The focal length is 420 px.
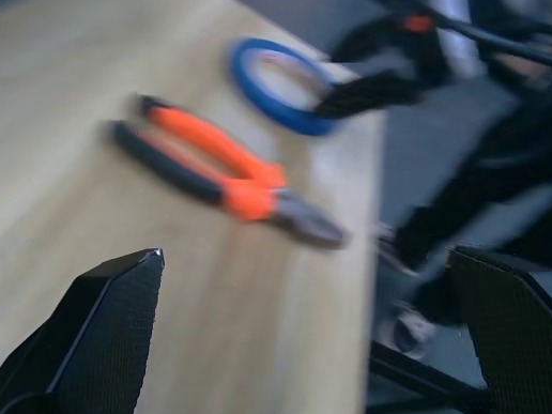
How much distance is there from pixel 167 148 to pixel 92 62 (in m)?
0.100

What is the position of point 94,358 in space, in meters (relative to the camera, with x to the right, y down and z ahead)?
(-0.028, 0.024, 0.065)

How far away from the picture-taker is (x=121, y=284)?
77mm

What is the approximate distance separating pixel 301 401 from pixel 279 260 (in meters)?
0.081

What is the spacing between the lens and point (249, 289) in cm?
23.1

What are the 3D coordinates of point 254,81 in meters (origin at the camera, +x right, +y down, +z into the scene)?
(-0.018, -0.102, 0.347)

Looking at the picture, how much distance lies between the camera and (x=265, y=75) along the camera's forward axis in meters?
0.386

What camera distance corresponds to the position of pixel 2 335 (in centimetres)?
16.8

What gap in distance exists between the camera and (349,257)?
0.918 feet

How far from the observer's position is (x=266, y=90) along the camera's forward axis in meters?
0.346

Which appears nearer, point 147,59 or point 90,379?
point 90,379

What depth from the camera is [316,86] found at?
41.2cm

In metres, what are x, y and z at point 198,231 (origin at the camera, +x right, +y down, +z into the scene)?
(-0.044, 0.014, 0.241)

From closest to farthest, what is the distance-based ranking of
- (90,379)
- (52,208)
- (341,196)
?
(90,379)
(52,208)
(341,196)

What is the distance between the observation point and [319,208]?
0.984ft

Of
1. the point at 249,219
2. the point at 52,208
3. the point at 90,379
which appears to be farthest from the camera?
the point at 249,219

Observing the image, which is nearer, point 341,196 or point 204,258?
point 204,258

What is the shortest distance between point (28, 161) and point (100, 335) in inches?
7.60

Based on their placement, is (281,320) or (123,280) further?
(281,320)

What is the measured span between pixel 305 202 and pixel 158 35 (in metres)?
0.202

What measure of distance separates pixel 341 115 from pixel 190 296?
0.202m

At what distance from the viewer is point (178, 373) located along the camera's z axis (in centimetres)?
18.6

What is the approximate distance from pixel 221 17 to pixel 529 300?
0.424 metres
